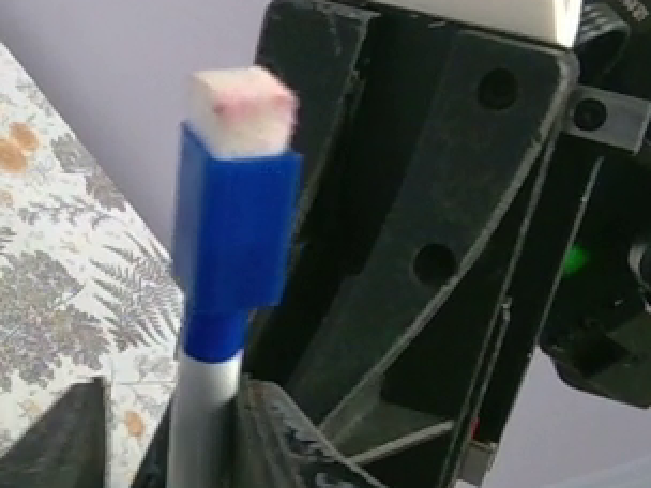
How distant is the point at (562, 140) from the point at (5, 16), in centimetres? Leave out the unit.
78.0
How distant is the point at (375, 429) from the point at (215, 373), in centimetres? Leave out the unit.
6.8
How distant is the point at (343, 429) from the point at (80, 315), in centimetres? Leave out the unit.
53.7
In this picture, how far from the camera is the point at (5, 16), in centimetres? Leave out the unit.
85.8
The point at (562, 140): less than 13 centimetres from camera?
no
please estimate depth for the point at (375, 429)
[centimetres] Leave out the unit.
18.5
